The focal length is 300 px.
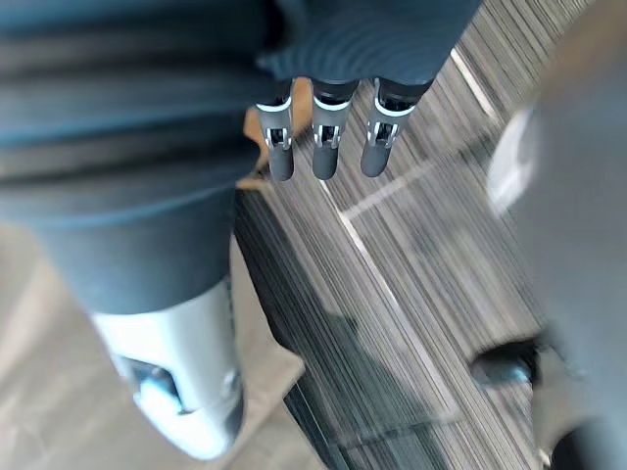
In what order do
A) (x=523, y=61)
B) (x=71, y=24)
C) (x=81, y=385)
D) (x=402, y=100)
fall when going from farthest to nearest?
(x=523, y=61), (x=81, y=385), (x=402, y=100), (x=71, y=24)

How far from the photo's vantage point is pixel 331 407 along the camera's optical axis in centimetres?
70.2

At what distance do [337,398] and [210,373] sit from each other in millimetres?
700

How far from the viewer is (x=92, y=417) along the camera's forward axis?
0.316 m

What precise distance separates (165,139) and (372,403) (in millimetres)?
735

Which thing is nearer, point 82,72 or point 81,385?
point 82,72

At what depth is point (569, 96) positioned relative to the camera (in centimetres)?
13.1

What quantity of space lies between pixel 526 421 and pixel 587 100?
25.26 inches

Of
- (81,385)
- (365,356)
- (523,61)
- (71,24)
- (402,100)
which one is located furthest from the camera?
(365,356)

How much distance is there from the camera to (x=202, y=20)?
0.044m

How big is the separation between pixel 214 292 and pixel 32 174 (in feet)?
0.137

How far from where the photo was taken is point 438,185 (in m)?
0.573

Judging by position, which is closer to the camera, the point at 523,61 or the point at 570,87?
the point at 570,87

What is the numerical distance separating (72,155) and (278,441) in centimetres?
50.8

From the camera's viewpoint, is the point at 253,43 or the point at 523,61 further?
the point at 523,61

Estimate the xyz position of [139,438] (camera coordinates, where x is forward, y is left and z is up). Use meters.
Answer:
(0.332, 0.187, -0.216)

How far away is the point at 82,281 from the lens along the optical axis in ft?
0.210

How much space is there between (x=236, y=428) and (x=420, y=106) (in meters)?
0.625

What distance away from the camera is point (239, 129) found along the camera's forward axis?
6.1 cm

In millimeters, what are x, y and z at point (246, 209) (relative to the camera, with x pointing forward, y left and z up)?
(756, 151, 97)

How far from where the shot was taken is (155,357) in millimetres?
74

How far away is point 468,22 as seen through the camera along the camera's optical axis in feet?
0.217

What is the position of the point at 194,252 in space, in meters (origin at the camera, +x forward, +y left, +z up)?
(0.067, 0.025, -0.001)
